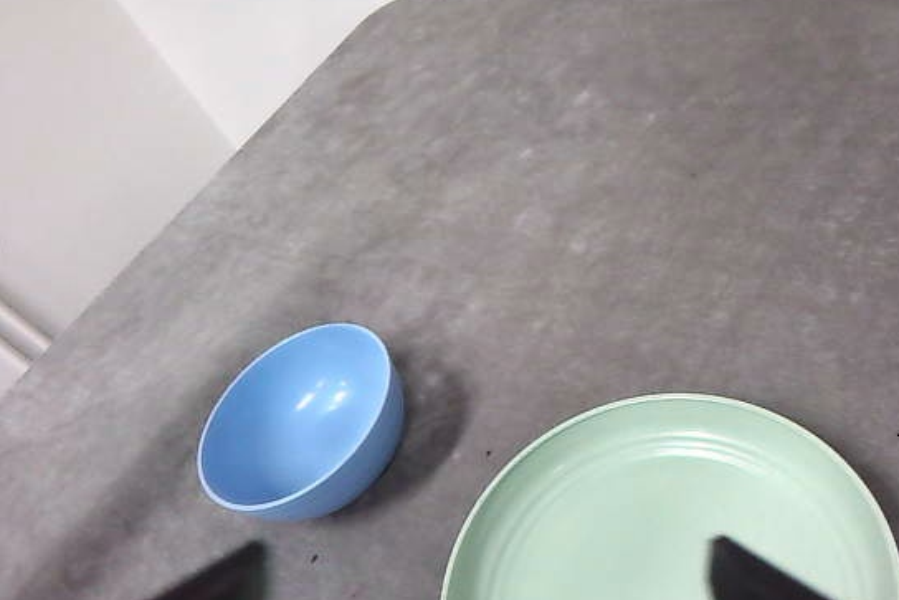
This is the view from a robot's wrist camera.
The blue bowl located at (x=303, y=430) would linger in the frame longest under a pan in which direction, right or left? left
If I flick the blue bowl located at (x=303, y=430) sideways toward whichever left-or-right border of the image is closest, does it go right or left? left
